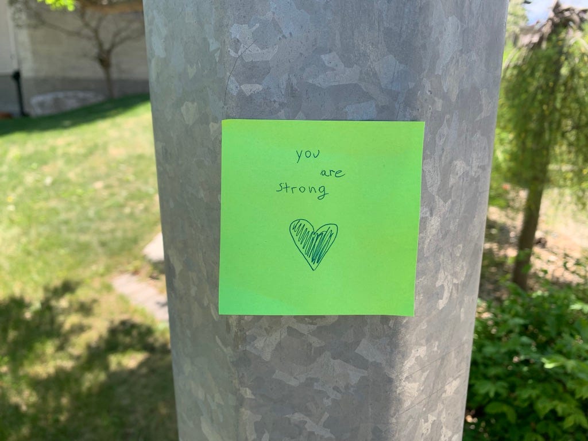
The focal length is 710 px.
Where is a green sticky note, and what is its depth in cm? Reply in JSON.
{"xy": [319, 216], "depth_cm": 27.3}
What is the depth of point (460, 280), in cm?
28.8
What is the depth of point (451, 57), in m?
0.273
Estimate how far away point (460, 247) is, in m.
0.285
